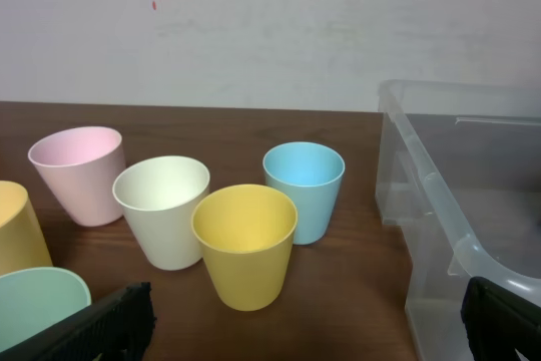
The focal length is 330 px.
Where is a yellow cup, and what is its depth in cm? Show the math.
Position in the image: (244, 217)
Edges: (232, 187), (273, 300)
Apparent size = √((273 - 232)² + (300 - 187)²) = 120 px
True size ≈ 10.0 cm
Distance from the camera = focal length · true size / apparent size = 330 · 10.0 / 120 = 27.5 cm
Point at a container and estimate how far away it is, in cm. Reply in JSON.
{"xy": [478, 139], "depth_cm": 37.6}
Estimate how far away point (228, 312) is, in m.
0.268
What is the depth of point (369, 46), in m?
0.545
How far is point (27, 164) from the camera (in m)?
0.425
